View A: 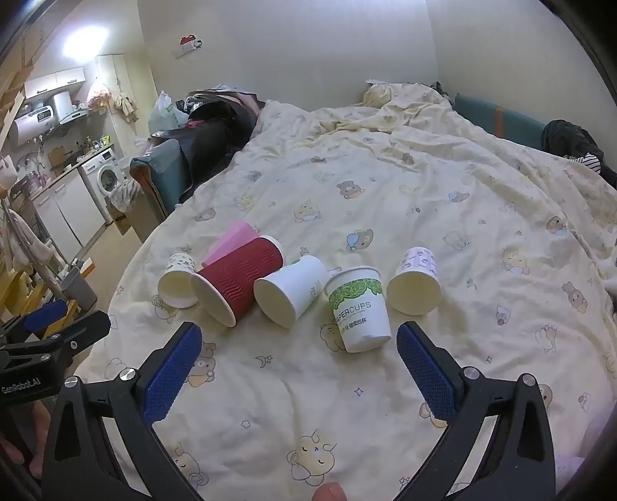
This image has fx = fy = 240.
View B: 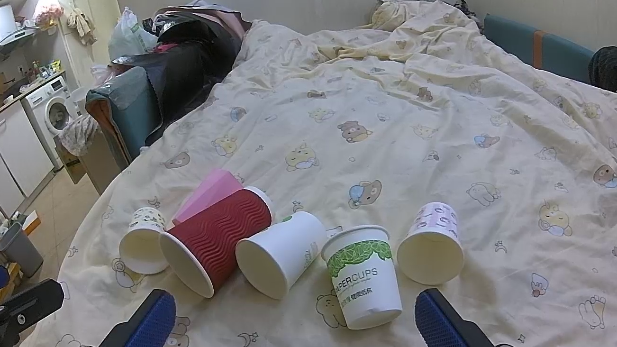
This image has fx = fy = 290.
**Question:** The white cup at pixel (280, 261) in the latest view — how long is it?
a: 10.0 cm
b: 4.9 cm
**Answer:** a

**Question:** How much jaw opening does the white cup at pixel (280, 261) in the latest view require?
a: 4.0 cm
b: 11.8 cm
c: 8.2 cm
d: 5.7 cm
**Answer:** d

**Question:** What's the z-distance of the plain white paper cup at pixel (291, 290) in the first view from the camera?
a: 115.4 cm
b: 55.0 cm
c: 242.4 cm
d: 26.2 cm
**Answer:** d

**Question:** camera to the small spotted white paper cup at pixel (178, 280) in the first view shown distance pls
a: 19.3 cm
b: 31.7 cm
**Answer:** b

